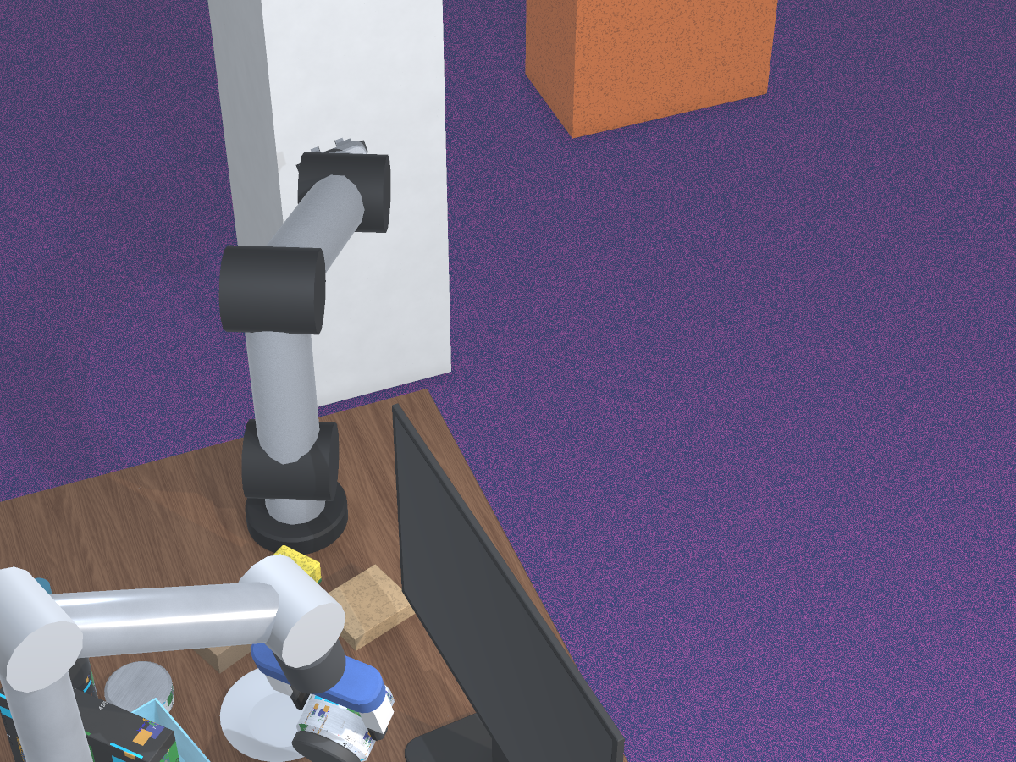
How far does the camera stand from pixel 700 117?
4.49m

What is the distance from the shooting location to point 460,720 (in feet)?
7.65

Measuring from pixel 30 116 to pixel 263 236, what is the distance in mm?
1151

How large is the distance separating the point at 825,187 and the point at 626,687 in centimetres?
154.6

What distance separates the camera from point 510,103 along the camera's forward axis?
4.53m

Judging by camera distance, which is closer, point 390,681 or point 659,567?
point 390,681

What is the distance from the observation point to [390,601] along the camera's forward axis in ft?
8.05

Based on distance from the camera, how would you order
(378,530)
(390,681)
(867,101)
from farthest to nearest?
(867,101), (378,530), (390,681)

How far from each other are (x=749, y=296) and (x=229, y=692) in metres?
1.95

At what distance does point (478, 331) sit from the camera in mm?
3907

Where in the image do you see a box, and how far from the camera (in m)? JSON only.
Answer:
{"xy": [370, 606], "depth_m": 2.447}

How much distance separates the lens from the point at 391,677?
2393 millimetres

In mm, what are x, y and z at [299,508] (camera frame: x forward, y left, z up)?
(2524, 286, -174)

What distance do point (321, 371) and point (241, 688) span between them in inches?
54.17

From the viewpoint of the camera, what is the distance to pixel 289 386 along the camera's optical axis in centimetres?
237.3

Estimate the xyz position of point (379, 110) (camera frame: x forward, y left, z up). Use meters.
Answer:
(3.315, 0.231, 0.486)

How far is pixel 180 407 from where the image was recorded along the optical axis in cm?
373.2

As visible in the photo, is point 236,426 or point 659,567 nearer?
point 659,567
